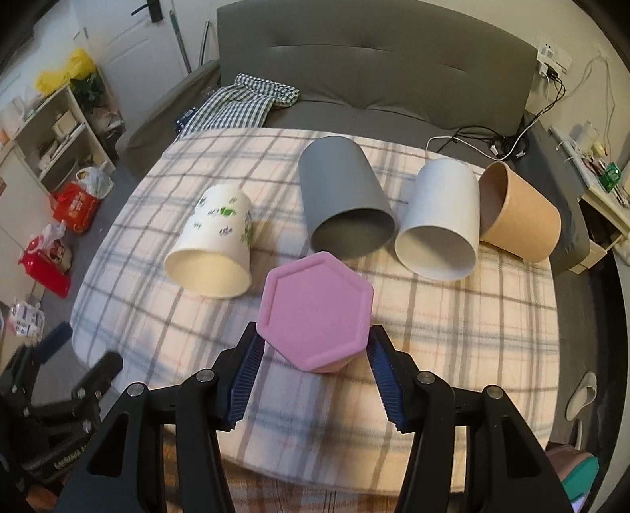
> Tell me which of the light grey cup at <443, 224> and the plaid-covered table at <455, 337> sits nearer to the lens. Reply in plain English.
The light grey cup is closer.
> Seen from the camera, which is farther off, the surface at <108, 204> or the grey sofa at <376, 68>? Reply in plain English.
The surface at <108, 204> is farther.
> depth check: the surface at <244, 351> vs the white leaf-print cup at <216, 248>, which is farther
Reply in plain English.
It would be the white leaf-print cup at <216, 248>.
> Based on this photo, what's the distance between the white leaf-print cup at <216, 248> and the grey sofa at <376, 68>? Reply in plain English.
About 80.7 cm, straight-line.
> need distance the brown paper cup at <520, 212> to the pink hexagonal cup at <316, 312>
Reply in plain English.
Approximately 20.4 cm.
> Need to know the nearer one: the pink hexagonal cup at <316, 312> or the checked cloth at <244, 101>. Reply in plain English.
That would be the pink hexagonal cup.
> Taking 32 cm as the threshold, is the dark grey cup at <344, 205> beyond it from the camera? Answer yes or no.
no
> How far away does the brown paper cup at <520, 212> sit from the point where this was shot? Reply in plain English.
Estimated at 16.1 cm.
